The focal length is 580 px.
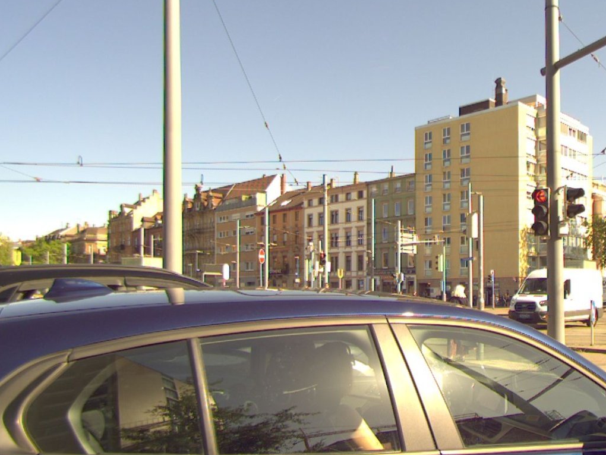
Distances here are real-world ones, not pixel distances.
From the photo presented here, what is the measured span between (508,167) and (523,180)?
246 centimetres

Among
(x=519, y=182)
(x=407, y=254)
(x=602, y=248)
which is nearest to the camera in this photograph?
(x=602, y=248)

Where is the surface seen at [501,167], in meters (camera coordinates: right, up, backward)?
(23.40, 6.89, -67.15)

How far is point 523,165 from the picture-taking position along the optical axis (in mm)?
66925

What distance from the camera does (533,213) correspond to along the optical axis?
9818 mm

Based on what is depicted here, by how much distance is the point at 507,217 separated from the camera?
217 feet

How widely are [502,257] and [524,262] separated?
264 cm

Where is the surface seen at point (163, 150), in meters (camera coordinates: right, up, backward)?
(-1.97, 1.05, -9.05)

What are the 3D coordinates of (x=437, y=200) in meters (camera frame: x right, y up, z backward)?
(17.40, 3.44, -74.18)

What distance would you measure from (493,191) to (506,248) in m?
6.80

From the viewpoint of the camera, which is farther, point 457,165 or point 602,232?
point 457,165

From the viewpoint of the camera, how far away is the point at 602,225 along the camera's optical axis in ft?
204

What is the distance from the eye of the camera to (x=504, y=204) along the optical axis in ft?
218

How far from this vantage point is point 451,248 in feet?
236

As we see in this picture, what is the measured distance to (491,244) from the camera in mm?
67340

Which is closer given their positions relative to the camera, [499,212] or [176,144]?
[176,144]

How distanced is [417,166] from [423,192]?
145 inches

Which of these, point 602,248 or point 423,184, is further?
point 423,184

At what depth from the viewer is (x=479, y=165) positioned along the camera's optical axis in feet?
229

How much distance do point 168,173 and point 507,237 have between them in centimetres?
6240

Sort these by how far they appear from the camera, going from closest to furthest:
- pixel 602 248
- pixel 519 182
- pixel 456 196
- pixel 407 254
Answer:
pixel 602 248 < pixel 519 182 < pixel 456 196 < pixel 407 254

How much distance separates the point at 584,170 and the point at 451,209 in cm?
1955

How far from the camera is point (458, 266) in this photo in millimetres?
71138
